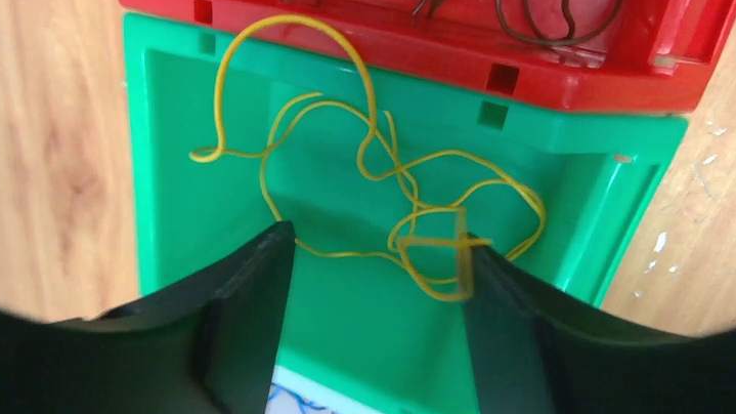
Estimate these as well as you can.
toward the red plastic bin located at (670, 28), the camera-relative depth direction for the green plastic bin located at (373, 340): closer
To place the red plastic bin located at (670, 28) at the green plastic bin located at (373, 340), the robot would have to move it horizontally to the left in the image.
Looking at the image, the green plastic bin located at (373, 340) is positioned relative to the red plastic bin located at (670, 28) in this vertical direction: down.
